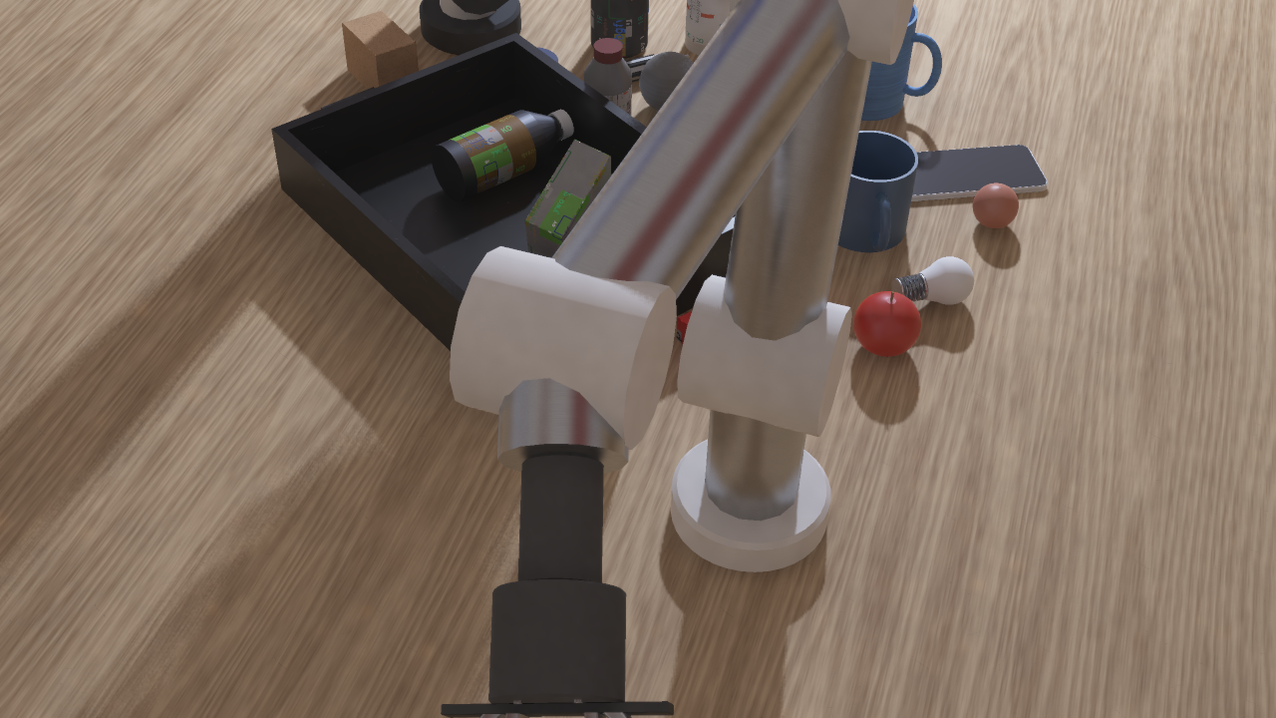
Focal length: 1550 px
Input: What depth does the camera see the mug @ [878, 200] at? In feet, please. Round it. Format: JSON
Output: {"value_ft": 5}
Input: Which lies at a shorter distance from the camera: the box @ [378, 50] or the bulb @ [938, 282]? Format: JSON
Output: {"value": "bulb"}
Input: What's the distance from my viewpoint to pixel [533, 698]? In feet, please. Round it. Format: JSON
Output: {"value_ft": 3}
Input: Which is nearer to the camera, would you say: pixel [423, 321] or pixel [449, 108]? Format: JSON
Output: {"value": "pixel [423, 321]"}
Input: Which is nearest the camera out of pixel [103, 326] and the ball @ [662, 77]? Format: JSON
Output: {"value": "pixel [103, 326]"}
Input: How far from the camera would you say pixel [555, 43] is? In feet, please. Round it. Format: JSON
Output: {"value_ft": 6}
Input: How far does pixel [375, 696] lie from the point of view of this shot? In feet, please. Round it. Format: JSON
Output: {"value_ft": 4}
